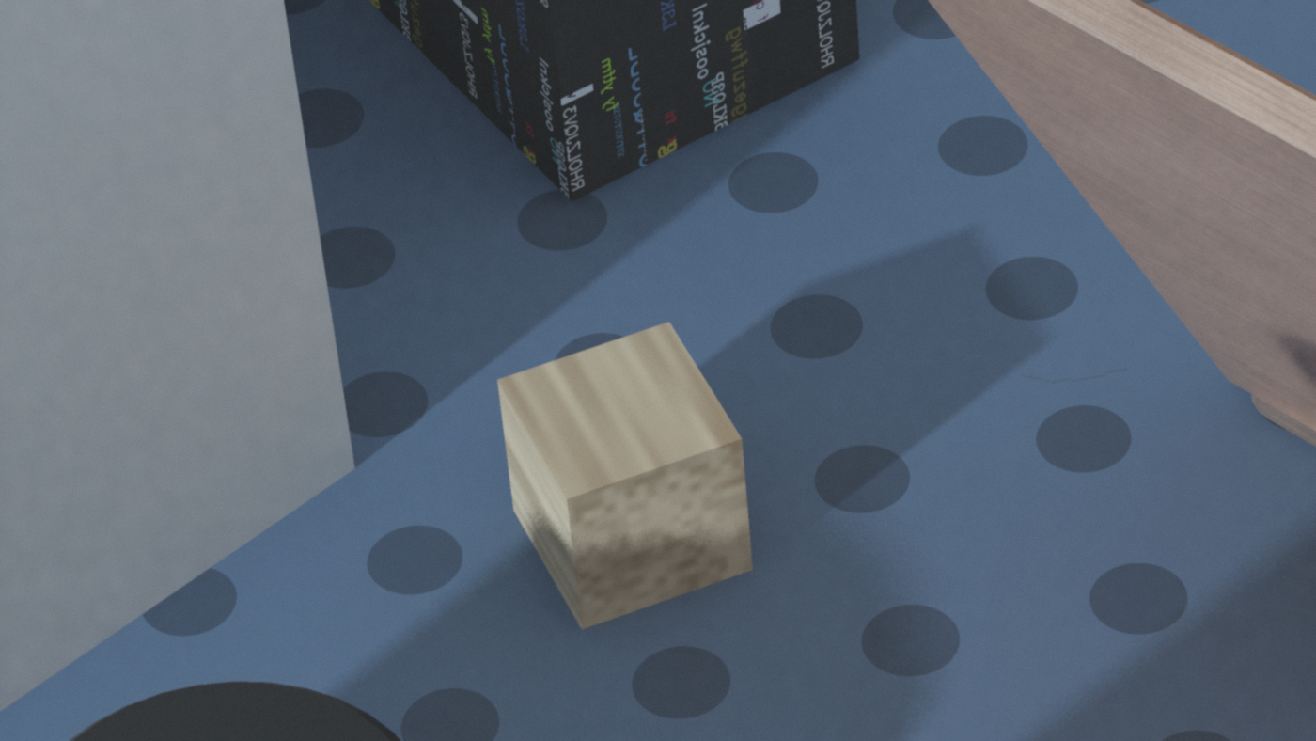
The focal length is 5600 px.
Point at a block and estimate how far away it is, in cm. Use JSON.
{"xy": [626, 474], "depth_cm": 95.4}
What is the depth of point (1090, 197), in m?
0.926
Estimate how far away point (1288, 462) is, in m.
0.991
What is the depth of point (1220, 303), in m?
0.936
